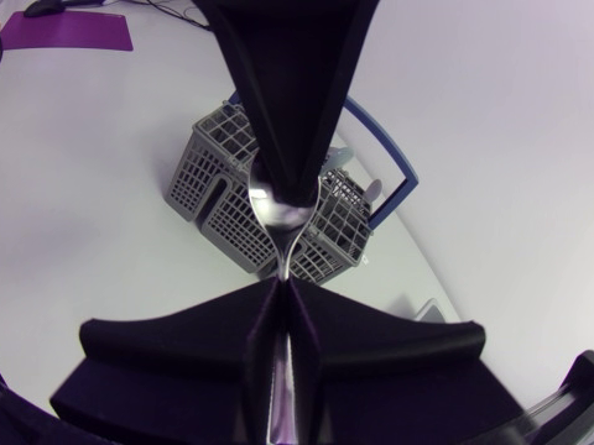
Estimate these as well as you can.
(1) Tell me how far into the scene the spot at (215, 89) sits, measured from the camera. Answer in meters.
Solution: about 0.549 m
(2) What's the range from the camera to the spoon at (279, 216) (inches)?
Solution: about 4.4 in
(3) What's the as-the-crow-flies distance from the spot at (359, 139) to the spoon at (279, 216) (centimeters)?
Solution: about 72.2 cm
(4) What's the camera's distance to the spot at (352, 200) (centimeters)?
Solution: about 34.4 cm
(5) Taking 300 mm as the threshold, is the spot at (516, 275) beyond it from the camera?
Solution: yep
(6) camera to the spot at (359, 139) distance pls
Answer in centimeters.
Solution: about 76.9 cm
